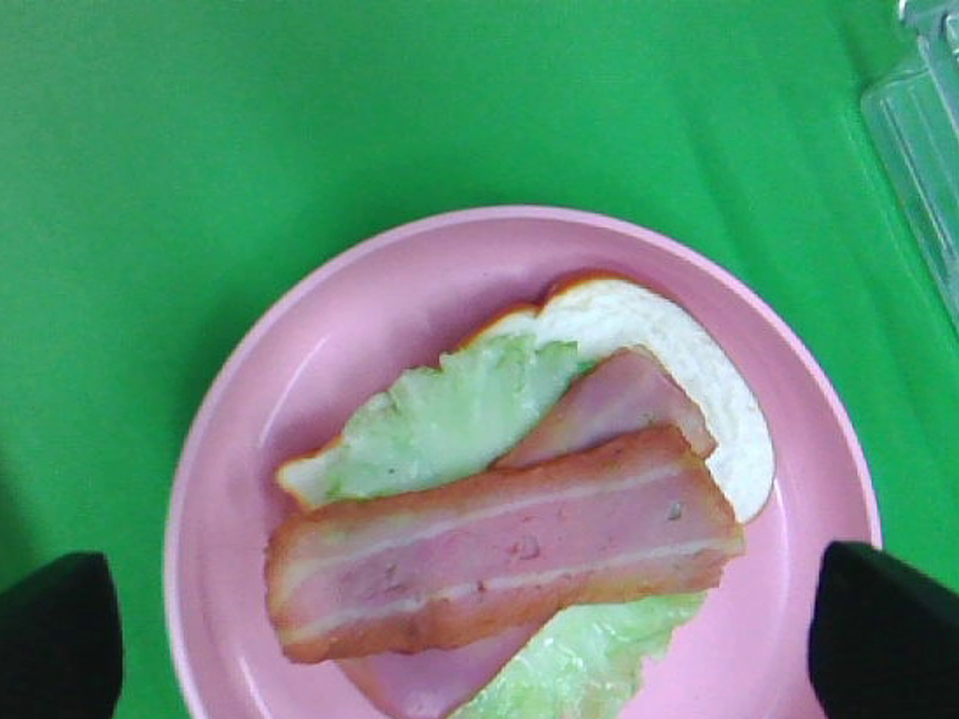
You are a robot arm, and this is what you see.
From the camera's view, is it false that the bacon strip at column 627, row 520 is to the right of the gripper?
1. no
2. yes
1
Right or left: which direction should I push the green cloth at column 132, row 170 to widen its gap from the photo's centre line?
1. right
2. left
2
